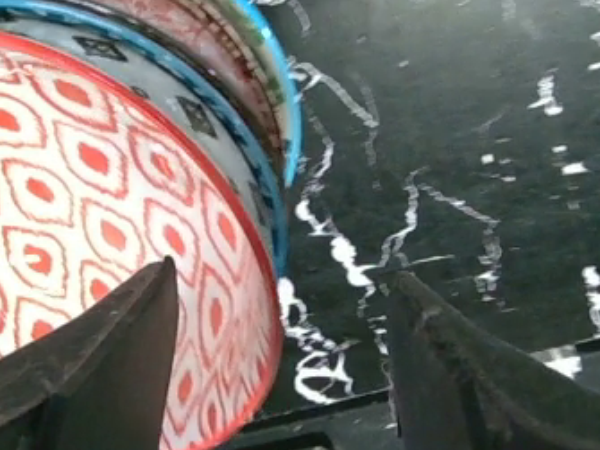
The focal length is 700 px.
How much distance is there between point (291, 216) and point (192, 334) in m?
0.11

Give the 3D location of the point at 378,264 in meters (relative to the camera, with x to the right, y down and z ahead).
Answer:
(0.034, 0.017, 0.303)

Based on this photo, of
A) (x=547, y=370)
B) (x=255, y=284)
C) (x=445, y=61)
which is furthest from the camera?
(x=445, y=61)

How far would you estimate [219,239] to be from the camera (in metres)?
0.17

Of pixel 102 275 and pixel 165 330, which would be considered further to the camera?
pixel 102 275

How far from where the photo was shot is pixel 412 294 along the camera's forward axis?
0.402 feet

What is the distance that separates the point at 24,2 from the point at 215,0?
56mm

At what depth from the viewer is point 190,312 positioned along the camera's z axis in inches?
7.19

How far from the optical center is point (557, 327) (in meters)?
0.32

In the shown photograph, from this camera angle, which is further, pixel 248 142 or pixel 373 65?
pixel 373 65

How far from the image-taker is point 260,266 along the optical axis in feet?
0.44

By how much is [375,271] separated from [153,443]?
193 millimetres

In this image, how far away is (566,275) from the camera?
1.000 ft

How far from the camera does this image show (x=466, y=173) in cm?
27.4

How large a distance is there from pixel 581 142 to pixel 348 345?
13.9cm

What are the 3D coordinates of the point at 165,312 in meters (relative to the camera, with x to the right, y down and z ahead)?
(-0.025, 0.016, 0.132)

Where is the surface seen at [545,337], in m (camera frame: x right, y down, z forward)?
(0.113, 0.052, 0.328)

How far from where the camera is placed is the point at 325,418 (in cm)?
36.9

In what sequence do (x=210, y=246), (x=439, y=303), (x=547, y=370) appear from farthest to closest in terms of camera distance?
(x=210, y=246), (x=439, y=303), (x=547, y=370)

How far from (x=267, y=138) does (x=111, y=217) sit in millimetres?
54

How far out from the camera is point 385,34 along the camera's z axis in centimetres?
24.0

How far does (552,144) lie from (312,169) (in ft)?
0.30

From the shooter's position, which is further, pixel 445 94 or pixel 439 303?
pixel 445 94
